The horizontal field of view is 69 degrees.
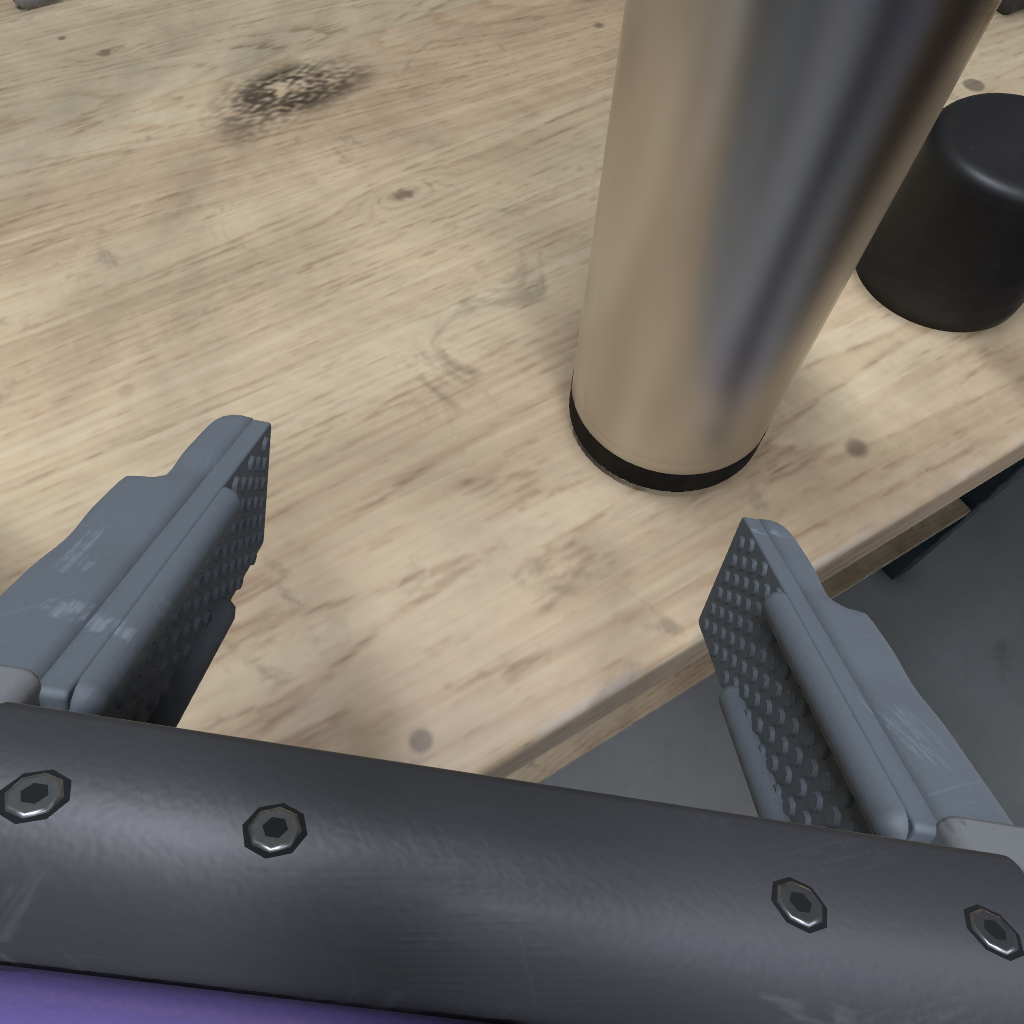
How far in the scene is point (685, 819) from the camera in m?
0.067

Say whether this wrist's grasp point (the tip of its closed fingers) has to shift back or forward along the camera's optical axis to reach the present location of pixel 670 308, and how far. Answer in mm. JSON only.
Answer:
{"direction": "forward", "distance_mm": 47}

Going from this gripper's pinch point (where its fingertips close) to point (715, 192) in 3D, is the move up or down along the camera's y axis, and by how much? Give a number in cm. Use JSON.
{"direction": "up", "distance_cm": 7.6}

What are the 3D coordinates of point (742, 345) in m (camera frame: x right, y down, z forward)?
(0.064, -0.046, 0.206)

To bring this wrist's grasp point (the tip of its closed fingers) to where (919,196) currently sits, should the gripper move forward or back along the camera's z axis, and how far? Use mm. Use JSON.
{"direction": "forward", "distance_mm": 140}

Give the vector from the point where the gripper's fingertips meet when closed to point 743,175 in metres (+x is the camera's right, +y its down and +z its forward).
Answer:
(0.053, -0.077, 0.008)

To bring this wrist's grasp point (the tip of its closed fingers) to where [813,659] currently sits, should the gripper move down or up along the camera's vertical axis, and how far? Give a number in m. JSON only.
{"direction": "down", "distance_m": 0.019}

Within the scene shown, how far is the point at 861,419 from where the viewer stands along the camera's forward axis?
297 mm

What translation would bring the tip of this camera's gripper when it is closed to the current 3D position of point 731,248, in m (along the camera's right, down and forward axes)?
(0.055, -0.067, 0.024)

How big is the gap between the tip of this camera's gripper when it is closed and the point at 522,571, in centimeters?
11.1

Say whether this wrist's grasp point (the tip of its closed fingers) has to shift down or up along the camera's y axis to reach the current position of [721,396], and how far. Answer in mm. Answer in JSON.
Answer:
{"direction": "up", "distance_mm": 39}

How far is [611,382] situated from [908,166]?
0.099 meters

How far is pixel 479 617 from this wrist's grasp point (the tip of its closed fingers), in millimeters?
106

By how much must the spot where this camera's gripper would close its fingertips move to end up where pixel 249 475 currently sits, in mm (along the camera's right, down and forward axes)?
(-45, -10, -21)

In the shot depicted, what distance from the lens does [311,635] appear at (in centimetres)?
25.0

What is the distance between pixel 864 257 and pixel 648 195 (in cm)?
19.8

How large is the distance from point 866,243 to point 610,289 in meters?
0.067

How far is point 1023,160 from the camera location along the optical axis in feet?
0.901

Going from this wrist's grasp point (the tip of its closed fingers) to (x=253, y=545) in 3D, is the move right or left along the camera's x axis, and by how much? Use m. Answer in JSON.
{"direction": "left", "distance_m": 0.048}

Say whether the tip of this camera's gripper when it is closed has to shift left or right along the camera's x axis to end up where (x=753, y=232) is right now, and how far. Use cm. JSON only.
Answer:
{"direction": "right", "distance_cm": 5.9}
